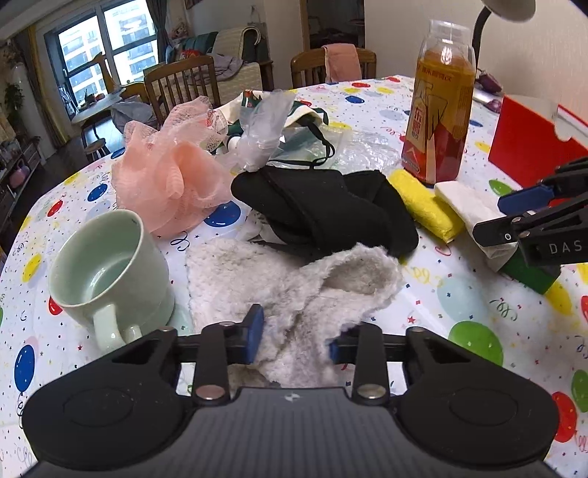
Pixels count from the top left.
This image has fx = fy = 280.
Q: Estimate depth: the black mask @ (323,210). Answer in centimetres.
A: 15.4
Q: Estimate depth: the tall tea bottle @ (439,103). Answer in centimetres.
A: 20.7
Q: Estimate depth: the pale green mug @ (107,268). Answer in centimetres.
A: 18.6
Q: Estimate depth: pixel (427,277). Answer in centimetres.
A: 19.3
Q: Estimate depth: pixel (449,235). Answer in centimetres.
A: 20.0
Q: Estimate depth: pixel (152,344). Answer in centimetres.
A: 7.8
